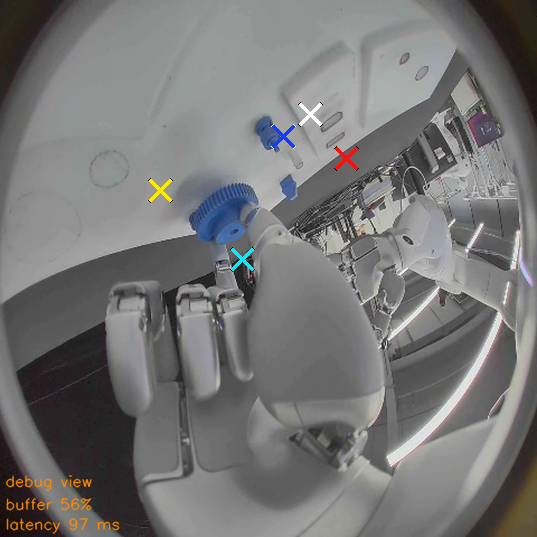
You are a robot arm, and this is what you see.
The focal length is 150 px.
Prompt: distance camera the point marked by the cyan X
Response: around 663 millimetres

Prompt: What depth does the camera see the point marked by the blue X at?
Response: around 116 millimetres

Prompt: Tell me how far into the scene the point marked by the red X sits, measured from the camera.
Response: around 233 millimetres

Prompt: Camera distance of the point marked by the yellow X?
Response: around 91 millimetres

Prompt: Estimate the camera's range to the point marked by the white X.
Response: around 91 millimetres

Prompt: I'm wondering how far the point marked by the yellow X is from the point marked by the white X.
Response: around 124 millimetres

